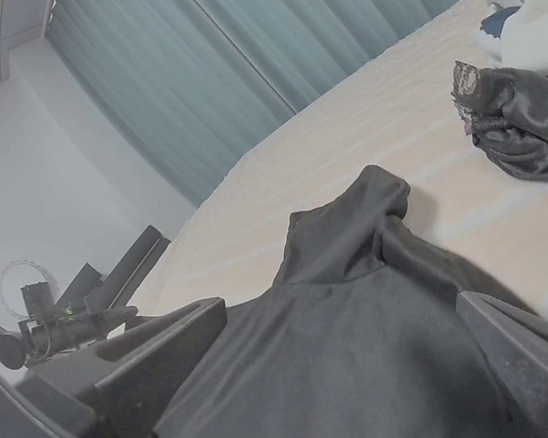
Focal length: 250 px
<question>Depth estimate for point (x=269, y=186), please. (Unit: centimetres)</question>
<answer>61.9 cm</answer>
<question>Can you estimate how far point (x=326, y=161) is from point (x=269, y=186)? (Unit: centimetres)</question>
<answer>20.6 cm</answer>
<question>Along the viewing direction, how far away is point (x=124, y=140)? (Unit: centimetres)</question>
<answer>231.7 cm</answer>
